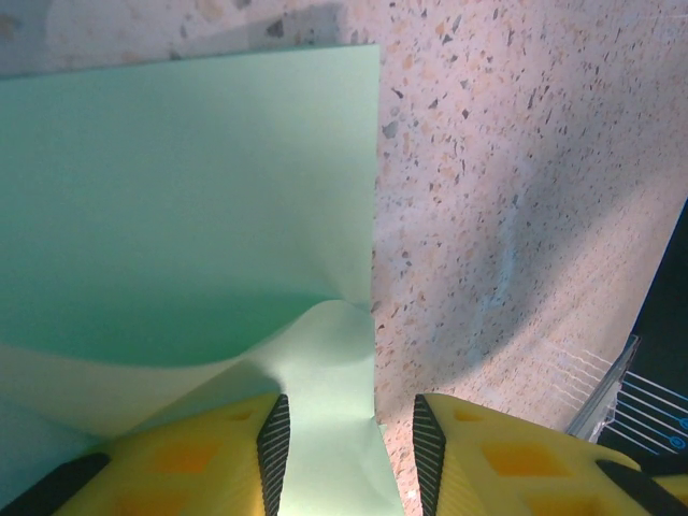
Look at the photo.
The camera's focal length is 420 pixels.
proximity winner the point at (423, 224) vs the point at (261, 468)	the point at (261, 468)
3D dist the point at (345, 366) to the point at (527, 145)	9.0 centimetres
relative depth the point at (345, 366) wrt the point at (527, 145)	-2.9 centimetres
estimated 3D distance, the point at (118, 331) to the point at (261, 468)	3.3 centimetres
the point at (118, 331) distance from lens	6.3 centimetres
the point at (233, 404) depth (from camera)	8.0 centimetres
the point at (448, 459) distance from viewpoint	6.4 centimetres
